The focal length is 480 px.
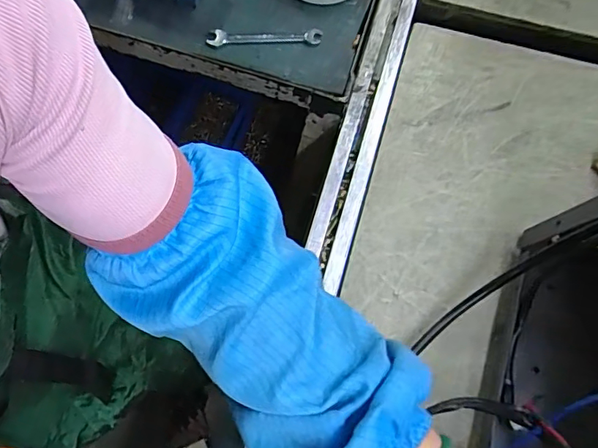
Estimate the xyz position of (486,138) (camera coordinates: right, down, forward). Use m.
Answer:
(0.187, -0.091, 0.528)

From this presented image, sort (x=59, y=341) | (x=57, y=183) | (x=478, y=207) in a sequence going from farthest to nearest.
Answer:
(x=478, y=207) > (x=59, y=341) > (x=57, y=183)

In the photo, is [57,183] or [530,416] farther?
[530,416]

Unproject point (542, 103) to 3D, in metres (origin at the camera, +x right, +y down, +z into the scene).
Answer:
(0.248, -0.130, 0.545)

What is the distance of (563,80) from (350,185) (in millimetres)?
258

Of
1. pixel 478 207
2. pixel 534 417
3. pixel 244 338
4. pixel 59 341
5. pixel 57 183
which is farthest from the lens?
pixel 478 207

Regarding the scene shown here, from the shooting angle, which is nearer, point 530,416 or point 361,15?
point 530,416

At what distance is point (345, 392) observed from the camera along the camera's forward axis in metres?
0.289

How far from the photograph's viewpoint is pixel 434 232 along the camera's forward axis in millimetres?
494

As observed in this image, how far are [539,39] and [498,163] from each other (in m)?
0.160

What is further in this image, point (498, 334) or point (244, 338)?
point (498, 334)

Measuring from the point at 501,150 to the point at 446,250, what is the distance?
0.405ft

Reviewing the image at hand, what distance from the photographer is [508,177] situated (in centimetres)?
51.9

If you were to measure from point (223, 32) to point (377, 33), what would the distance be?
17.5 centimetres

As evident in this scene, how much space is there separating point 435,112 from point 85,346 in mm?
448

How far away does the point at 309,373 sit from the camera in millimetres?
291

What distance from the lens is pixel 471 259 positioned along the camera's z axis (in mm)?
490

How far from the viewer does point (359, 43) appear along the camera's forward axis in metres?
0.526

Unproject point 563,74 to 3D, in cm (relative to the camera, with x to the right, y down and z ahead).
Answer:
(27.6, -16.4, 55.7)

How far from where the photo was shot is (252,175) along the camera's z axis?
0.993 feet

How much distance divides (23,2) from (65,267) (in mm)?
352

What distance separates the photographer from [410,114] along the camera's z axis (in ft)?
1.726

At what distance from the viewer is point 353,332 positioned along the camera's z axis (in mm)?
320
